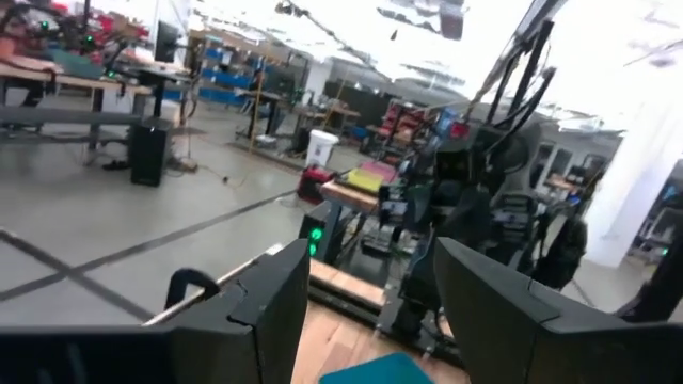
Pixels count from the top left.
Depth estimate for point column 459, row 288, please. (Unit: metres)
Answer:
Its depth is about 0.09 metres.
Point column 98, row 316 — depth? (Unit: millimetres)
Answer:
Looks like 1672 millimetres.
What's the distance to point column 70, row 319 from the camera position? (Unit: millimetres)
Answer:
Close to 1612 millimetres.
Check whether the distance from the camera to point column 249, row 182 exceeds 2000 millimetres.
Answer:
Yes
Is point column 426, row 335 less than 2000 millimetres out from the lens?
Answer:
Yes
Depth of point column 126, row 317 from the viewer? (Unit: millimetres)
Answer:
Roughly 1721 millimetres from the viewpoint.
